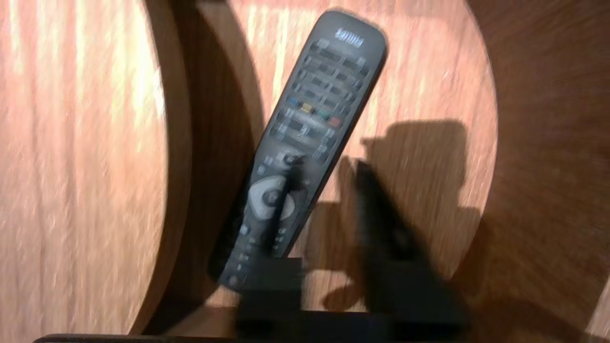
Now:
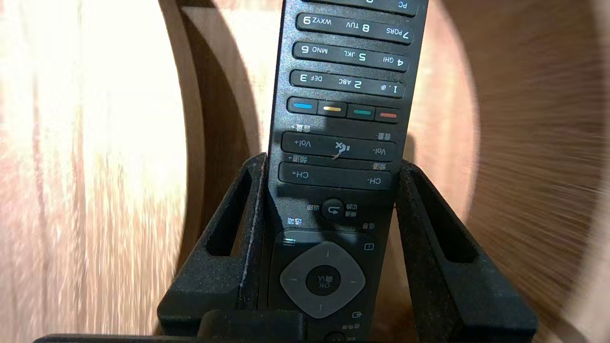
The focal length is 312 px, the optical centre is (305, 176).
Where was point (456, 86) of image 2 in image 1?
[476, 91]
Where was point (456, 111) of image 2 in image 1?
[474, 118]
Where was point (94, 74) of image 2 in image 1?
[85, 72]
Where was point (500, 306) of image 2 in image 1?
on the gripper
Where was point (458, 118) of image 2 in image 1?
[476, 126]
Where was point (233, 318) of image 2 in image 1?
on the gripper
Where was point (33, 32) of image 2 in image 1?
[32, 28]
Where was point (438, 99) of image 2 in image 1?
[454, 105]
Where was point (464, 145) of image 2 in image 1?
[481, 157]
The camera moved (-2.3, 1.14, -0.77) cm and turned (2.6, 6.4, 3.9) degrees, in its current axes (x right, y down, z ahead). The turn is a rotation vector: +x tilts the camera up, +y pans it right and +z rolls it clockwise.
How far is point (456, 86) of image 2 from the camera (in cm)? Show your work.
Same point in image 1: (476, 91)
Lens distortion: small
With the camera's turn undone = (476, 91) rotated by (-2.6, -6.4, -3.9) degrees = (426, 100)
Disparity in x = 426 - 456 = -30 px
Pixels from centre = 426 - 305 = 121 px
Depth = (focal length * move right - pixels from centre * move ahead) / disparity = (312 * (-2.3) - 121 * (-0.77)) / (-30) = (-717.6 - (-93.17)) / (-30) = -624.43 / (-30) = 20.8 cm
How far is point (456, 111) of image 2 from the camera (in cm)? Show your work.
Same point in image 1: (474, 118)
Lens distortion: small
With the camera's turn undone = (474, 118) rotated by (-2.6, -6.4, -3.9) degrees = (427, 126)
Disparity in x = 427 - 456 = -29 px
Pixels from centre = 427 - 305 = 122 px
Depth = (focal length * move right - pixels from centre * move ahead) / disparity = (312 * (-2.3) - 122 * (-0.77)) / (-29) = (-717.6 - (-93.94)) / (-29) = -623.66 / (-29) = 21.5 cm
